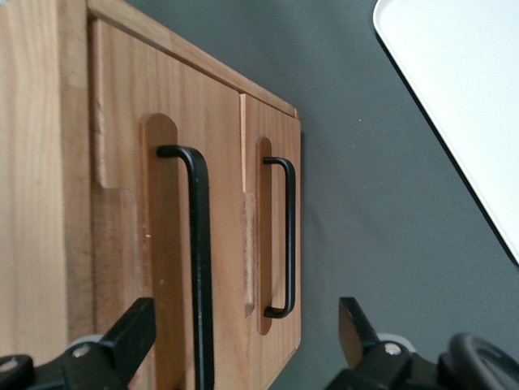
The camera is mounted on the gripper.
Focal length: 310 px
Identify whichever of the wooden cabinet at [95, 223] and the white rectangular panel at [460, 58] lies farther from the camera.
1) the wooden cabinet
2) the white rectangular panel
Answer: 2)
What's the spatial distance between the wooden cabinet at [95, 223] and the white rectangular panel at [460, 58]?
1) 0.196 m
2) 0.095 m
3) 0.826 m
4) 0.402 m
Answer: 4)
